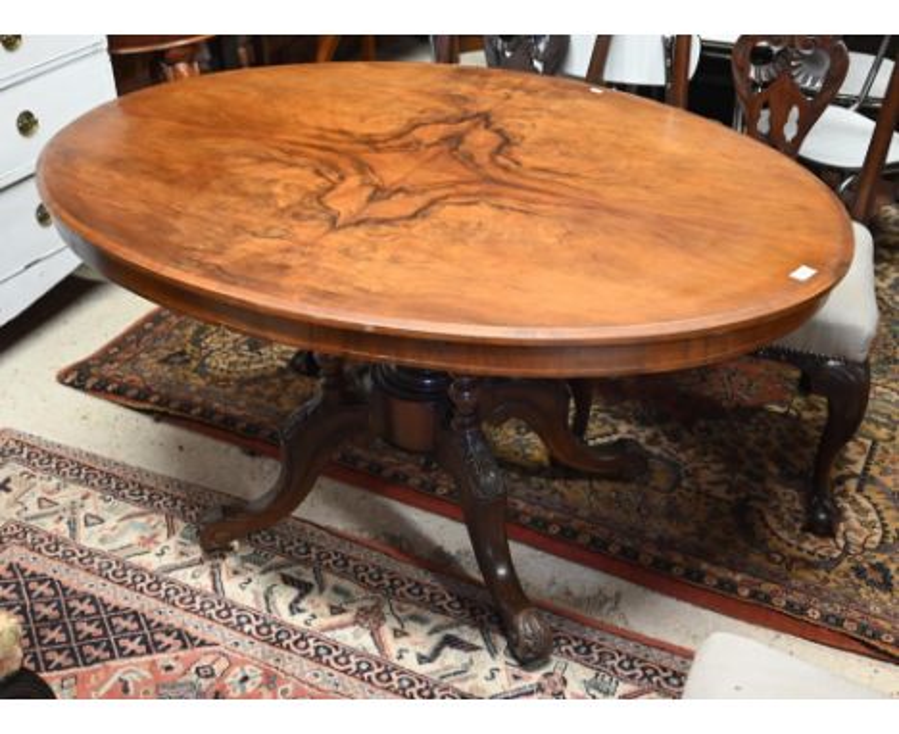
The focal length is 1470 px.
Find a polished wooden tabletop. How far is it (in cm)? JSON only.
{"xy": [448, 220], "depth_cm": 240.5}
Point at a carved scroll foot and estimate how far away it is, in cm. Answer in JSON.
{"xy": [490, 523], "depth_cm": 273.9}
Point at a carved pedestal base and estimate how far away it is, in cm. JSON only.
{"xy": [454, 448], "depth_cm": 274.3}
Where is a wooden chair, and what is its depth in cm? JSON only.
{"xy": [855, 294], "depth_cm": 284.5}
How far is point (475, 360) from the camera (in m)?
2.16
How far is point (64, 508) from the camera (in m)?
3.04
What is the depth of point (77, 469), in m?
3.16
